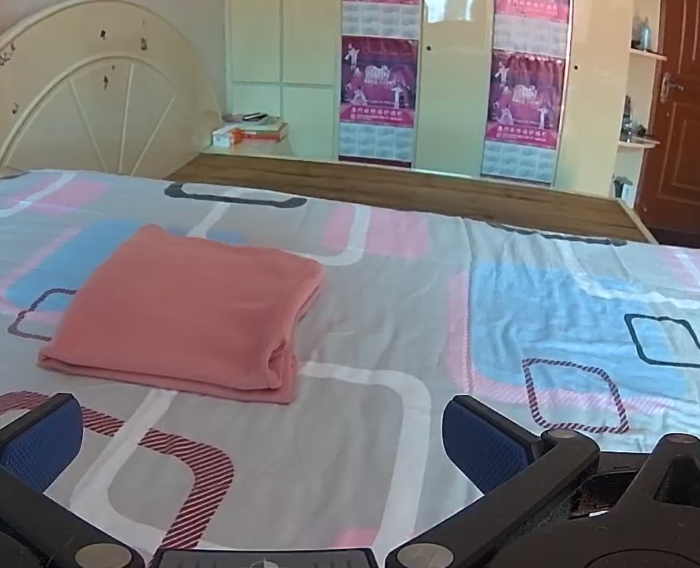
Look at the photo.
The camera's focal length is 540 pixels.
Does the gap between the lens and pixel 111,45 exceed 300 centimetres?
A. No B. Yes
A
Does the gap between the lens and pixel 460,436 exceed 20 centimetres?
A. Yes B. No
B
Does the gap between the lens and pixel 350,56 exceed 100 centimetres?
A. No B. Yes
B
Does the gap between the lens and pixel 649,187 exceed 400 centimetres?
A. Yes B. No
B
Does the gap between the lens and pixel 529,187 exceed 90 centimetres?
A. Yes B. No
A
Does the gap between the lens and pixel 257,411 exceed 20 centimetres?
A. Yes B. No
A
